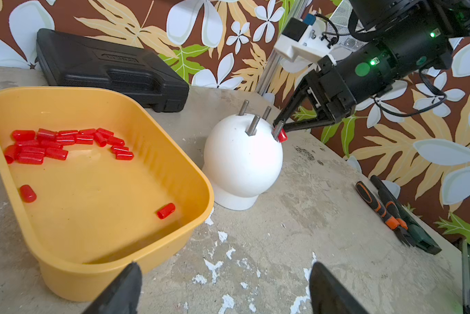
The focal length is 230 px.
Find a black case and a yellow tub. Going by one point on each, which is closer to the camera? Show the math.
Black case: at (79, 61), depth ≈ 37.4 cm
Yellow tub: at (91, 225), depth ≈ 23.9 cm
Depths: 23.9 < 37.4
Closer to the camera: yellow tub
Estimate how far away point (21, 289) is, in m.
0.181
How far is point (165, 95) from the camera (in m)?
0.457
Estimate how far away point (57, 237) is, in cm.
21.7
